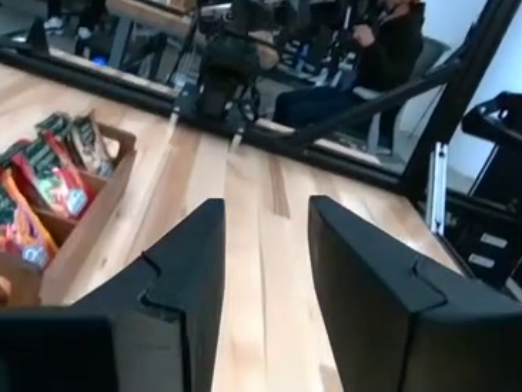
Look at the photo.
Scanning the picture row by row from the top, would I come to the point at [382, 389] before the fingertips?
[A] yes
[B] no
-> B
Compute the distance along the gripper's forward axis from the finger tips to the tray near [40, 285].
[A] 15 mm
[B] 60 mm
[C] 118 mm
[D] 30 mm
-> C
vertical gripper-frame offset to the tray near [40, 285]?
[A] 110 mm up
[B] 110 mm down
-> B
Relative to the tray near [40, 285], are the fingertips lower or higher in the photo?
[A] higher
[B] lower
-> A
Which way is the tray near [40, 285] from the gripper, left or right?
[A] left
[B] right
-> A
